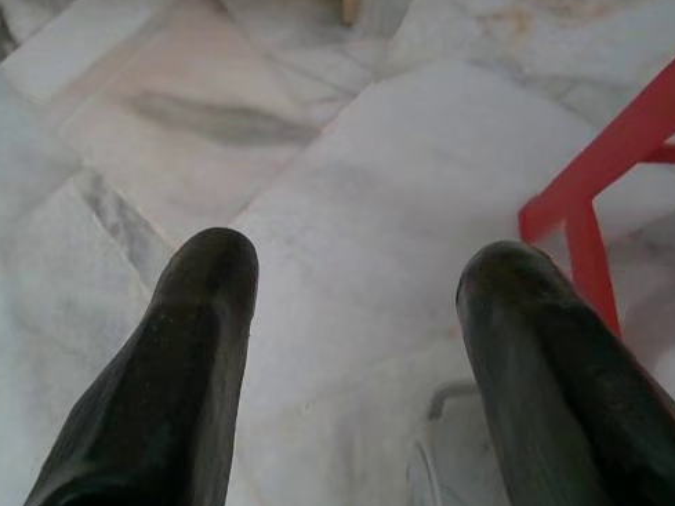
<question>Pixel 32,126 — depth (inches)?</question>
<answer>28.6</answer>
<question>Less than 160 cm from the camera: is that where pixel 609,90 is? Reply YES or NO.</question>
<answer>YES</answer>
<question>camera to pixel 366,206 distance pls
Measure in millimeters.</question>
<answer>653</answer>
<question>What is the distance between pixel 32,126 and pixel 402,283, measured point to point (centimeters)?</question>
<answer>52.8</answer>
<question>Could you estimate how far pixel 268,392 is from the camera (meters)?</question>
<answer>0.571</answer>
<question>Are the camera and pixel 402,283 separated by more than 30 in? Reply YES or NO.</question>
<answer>NO</answer>
